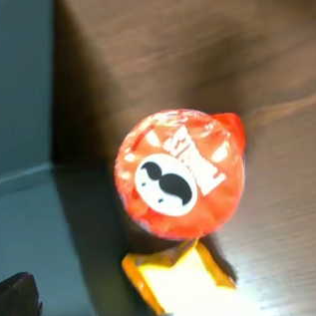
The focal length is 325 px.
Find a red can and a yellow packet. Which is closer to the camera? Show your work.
Red can: pixel (180, 174), depth ~ 17.9 cm
Yellow packet: pixel (172, 274), depth ~ 26.4 cm
Depths: 17.9 < 26.4
Closer: red can
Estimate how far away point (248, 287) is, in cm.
27.7
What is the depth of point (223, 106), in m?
0.264
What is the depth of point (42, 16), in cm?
26.9
